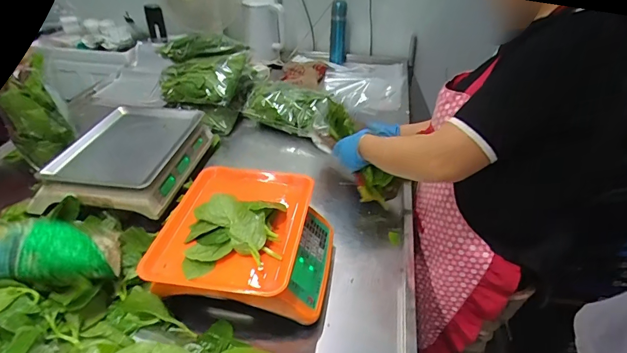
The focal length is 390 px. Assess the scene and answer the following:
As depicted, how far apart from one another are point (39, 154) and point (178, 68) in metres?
0.41

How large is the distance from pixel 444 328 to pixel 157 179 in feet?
2.20

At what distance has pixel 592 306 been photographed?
1.090 ft

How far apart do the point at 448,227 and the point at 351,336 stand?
283 mm

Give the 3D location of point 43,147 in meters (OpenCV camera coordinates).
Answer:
(-0.575, -0.062, 0.838)

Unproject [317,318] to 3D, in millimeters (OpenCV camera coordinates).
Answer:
(6, 228, 632)

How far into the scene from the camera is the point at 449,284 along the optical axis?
2.564 feet

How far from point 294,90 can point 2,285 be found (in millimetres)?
773

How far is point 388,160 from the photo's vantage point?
2.160 feet

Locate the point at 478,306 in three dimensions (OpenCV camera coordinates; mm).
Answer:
(321, 252, 767)

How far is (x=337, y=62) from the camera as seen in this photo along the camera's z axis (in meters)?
1.42

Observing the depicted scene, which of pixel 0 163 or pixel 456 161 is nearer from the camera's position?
pixel 456 161

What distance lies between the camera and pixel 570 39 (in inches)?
23.81

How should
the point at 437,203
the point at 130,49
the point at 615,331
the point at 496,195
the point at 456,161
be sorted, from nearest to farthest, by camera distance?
1. the point at 615,331
2. the point at 456,161
3. the point at 437,203
4. the point at 496,195
5. the point at 130,49

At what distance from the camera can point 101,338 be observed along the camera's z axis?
59.6 centimetres

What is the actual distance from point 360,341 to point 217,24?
1100mm

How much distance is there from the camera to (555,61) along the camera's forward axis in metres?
0.65

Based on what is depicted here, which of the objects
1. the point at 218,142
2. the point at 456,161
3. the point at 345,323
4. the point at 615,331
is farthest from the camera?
the point at 218,142

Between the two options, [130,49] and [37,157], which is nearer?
[37,157]

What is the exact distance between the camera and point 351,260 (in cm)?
76.5

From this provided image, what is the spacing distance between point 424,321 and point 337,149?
42.1 cm

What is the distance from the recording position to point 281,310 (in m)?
0.62

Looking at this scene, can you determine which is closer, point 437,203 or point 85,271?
point 85,271
